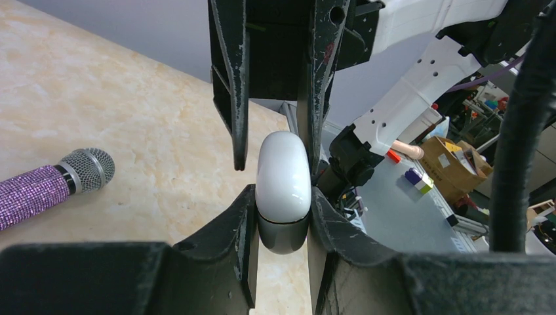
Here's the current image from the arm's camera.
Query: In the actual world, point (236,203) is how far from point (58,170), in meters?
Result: 0.267 m.
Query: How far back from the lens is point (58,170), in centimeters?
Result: 28.6 cm.
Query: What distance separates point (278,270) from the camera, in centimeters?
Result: 39.7 cm.
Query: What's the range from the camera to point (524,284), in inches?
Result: 1.3 in.
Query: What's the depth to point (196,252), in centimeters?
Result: 7.0 cm.
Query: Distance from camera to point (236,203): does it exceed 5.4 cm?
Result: Yep.
